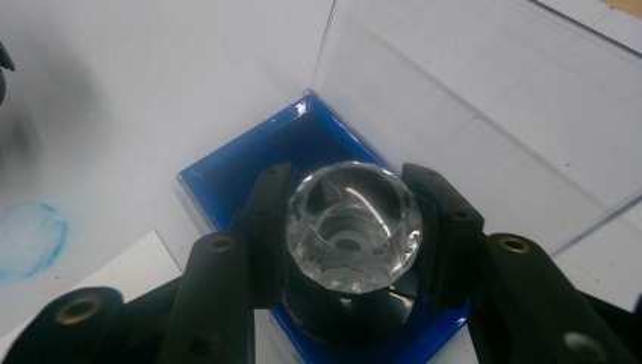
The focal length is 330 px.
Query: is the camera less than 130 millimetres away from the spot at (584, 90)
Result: no
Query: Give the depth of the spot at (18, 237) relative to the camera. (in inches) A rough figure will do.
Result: 7
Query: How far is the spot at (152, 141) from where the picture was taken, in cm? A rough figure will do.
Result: 19
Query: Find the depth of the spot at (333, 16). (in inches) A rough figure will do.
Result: 9
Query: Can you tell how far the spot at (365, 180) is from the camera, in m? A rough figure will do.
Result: 0.09
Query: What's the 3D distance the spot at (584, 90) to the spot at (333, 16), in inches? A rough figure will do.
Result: 7
